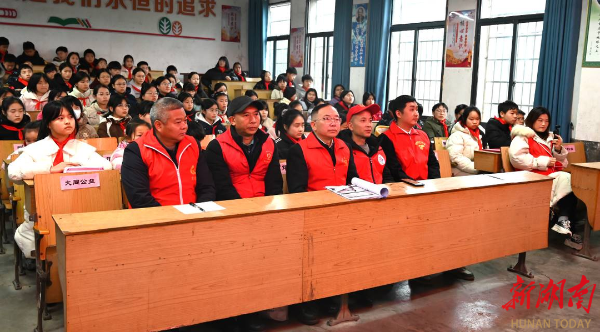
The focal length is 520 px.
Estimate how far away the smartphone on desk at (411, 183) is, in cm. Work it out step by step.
Endpoints: (400, 179), (424, 185)
Real size ~ 13.4 cm
Size in the image = sqrt((424 - 400)**2 + (185 - 179)**2) = 25 px
Depth = focal length * real size / size in the image = 520 * 13.4 / 25 = 278.7 cm
